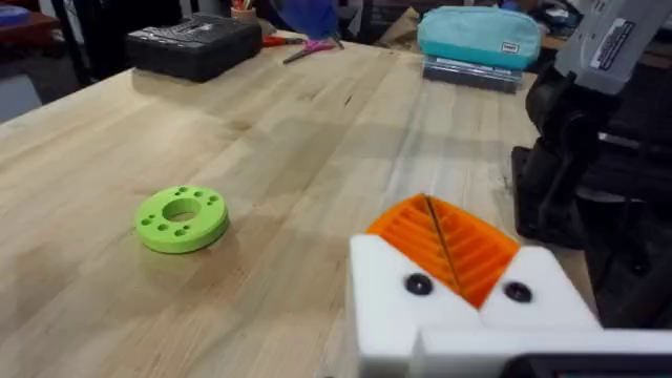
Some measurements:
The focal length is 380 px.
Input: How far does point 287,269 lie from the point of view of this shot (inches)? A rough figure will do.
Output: roughly 14 inches
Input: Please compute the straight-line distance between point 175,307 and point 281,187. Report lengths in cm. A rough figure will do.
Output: roughly 19 centimeters
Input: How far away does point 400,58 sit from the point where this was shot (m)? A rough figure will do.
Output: roughly 0.89 meters
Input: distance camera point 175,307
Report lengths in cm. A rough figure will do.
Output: roughly 32 centimeters
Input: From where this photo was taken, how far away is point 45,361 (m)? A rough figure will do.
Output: roughly 0.28 meters
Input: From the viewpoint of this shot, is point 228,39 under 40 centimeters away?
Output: no
